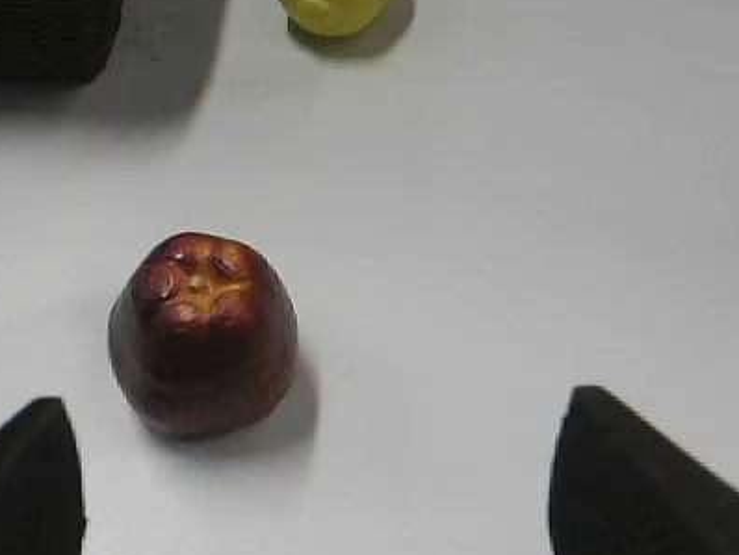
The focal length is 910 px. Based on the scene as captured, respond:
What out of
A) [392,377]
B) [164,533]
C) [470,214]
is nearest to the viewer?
[164,533]

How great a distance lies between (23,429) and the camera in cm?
10.6

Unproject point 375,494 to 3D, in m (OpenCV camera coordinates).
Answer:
(0.002, 0.085, 0.355)

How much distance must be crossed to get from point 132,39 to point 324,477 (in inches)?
11.13

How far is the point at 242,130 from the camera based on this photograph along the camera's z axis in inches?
18.42

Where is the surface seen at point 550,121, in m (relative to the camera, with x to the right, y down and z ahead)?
(0.095, -0.082, 0.483)

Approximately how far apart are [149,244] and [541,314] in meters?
0.182

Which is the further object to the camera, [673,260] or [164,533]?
[673,260]

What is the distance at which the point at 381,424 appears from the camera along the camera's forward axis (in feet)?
1.222

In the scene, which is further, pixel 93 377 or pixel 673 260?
pixel 673 260

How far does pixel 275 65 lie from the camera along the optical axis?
0.500m

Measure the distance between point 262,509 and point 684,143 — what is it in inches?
11.32

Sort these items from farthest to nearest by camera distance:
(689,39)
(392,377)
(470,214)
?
(689,39)
(470,214)
(392,377)

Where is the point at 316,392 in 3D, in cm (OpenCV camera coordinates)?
(-2.2, 4.8, 37.9)

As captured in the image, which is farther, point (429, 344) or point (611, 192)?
point (611, 192)

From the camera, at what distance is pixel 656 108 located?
492 mm

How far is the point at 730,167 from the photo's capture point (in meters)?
0.469

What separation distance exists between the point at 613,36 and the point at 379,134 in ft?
0.518

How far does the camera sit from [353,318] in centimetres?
40.2

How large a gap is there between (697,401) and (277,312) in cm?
18.4

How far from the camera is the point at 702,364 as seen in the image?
1.306 feet

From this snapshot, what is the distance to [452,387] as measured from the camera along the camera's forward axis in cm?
38.5

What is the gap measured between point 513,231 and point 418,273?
0.176 feet
